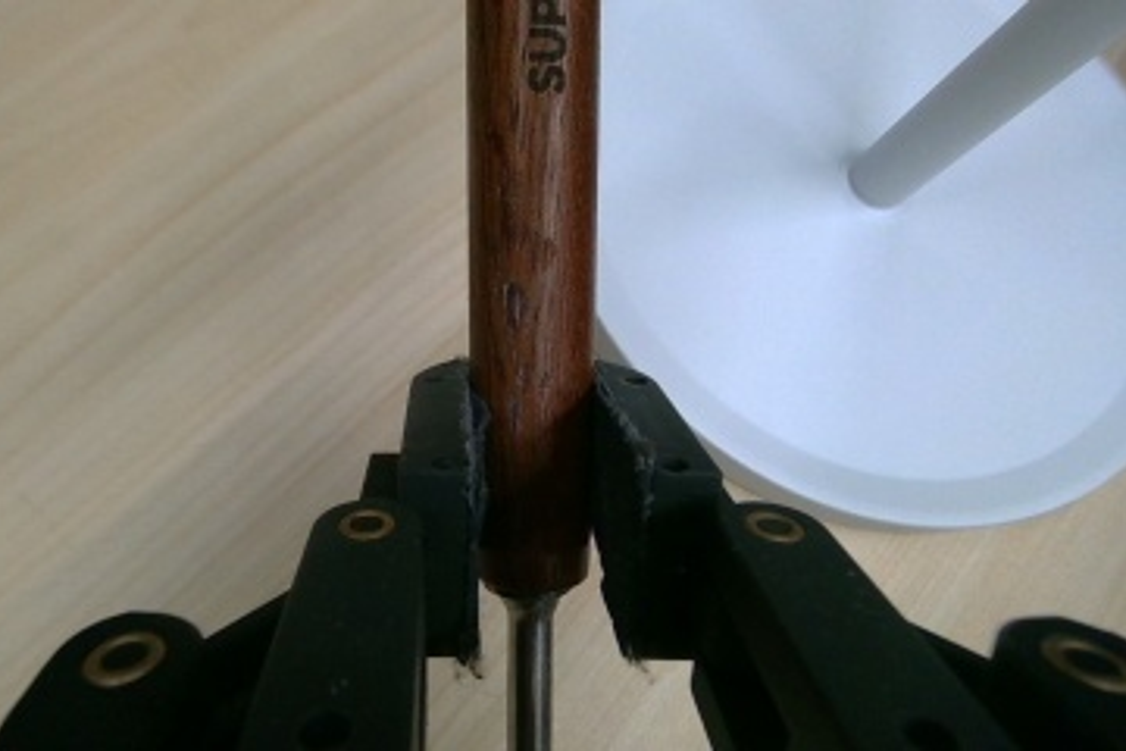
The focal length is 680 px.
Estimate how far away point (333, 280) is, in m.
0.192
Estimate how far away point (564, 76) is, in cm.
8.4
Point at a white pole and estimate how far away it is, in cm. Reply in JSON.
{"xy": [1027, 48], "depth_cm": 15.1}
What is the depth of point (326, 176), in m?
0.200
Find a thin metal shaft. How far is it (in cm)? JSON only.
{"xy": [530, 611], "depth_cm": 9.2}
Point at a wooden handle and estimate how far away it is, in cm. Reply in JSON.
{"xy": [530, 39], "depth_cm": 8.4}
